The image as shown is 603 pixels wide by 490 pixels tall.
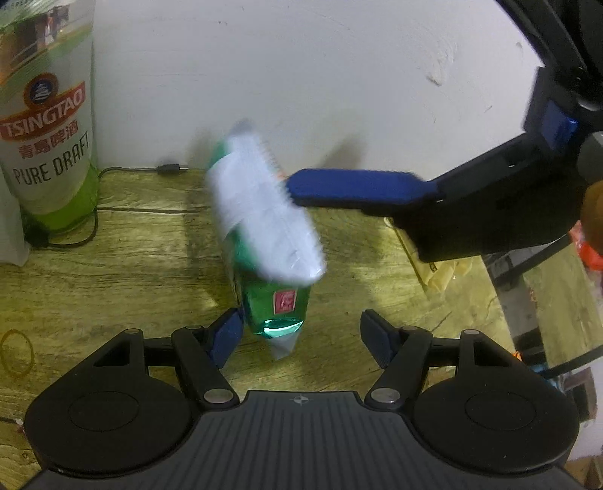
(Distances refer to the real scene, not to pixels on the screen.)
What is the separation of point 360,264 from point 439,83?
178 mm

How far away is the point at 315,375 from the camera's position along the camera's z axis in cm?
17.9

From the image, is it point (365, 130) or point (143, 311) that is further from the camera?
point (365, 130)

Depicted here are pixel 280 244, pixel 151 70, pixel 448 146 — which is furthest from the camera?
pixel 448 146

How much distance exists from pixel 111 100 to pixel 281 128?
132mm

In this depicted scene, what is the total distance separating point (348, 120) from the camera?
216 millimetres

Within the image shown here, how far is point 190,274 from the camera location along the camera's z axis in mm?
177

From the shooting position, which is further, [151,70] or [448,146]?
[448,146]

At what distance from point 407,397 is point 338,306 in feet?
0.516

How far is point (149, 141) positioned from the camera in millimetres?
179

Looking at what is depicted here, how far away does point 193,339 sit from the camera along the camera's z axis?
0.089 metres

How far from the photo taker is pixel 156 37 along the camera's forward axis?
0.368ft

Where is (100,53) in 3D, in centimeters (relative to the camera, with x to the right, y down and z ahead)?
(-11.8, -11.4, 10.4)

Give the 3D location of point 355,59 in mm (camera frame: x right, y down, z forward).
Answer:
(38, -131, 163)

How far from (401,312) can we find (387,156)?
15.5 cm

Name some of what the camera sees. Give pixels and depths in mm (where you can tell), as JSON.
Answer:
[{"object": "black cable", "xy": [169, 169]}, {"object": "tall Tsingtao beer can", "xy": [49, 132]}, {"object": "wooden table", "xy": [112, 264], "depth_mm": 155}, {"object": "clear biscuit pack", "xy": [441, 271]}]

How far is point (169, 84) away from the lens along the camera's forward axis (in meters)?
0.146

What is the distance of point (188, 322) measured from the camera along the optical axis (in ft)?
0.530
